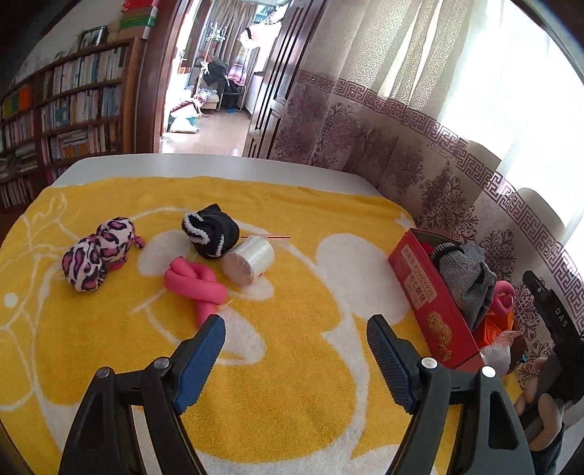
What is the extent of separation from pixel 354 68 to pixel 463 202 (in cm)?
42.3

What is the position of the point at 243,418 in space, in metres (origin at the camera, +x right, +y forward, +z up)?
(-0.037, 0.125, -0.113)

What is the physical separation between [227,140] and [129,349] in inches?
114.53

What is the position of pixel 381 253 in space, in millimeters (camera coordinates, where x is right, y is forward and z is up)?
(131, 327, 6)

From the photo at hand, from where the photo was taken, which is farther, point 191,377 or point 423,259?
point 423,259

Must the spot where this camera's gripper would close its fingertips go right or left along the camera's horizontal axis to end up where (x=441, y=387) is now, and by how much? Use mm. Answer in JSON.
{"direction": "right", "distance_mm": 49}

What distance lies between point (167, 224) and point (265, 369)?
20.3cm

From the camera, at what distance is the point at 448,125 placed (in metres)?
0.342

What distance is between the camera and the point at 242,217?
294 millimetres

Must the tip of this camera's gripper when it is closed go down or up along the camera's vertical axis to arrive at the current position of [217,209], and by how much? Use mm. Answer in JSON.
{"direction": "up", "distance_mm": 86}

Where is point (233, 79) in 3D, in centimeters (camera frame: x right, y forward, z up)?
(-113.4, 300.4, 321.8)

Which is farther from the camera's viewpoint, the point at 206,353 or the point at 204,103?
the point at 204,103

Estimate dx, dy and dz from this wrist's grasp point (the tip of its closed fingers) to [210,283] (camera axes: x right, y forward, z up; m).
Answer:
(-0.068, 0.040, 0.014)

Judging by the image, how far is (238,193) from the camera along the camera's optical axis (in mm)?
338

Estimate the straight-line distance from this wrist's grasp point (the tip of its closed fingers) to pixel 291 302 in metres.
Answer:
0.087

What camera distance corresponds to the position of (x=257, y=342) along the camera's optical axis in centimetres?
17.5

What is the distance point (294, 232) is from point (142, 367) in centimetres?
24.2

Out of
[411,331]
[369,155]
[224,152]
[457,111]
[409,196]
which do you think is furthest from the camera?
[224,152]

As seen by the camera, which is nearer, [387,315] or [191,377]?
[191,377]

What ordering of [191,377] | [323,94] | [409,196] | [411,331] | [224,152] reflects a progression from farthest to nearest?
[224,152] → [323,94] → [409,196] → [411,331] → [191,377]

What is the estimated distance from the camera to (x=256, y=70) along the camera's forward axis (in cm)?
303.4

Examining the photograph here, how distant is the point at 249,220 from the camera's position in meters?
0.294

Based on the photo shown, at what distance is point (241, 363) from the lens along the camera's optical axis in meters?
0.157

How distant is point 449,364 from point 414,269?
0.132 meters

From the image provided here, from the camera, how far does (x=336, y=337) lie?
201 mm

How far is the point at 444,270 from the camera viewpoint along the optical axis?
0.221 m

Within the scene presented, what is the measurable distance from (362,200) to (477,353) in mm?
365
